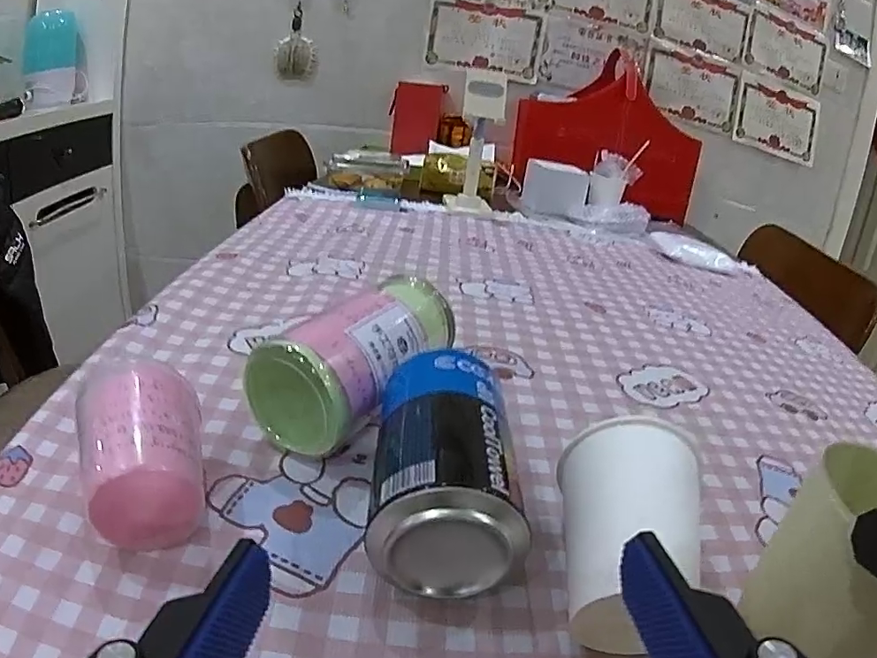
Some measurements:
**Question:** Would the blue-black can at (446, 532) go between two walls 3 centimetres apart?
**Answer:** No.

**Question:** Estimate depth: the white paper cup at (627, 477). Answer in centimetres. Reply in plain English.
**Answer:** The white paper cup at (627, 477) appears at a camera distance of 22.1 centimetres.

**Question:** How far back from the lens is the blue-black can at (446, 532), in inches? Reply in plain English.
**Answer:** The blue-black can at (446, 532) sits 7.8 inches from the camera.

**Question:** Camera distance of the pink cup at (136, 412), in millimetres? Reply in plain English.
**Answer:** From the lens, the pink cup at (136, 412) is about 215 millimetres away.

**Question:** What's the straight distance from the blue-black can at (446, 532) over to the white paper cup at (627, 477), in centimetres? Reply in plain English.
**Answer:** In the real scene, the blue-black can at (446, 532) and the white paper cup at (627, 477) are separated by 8.2 centimetres, point to point.

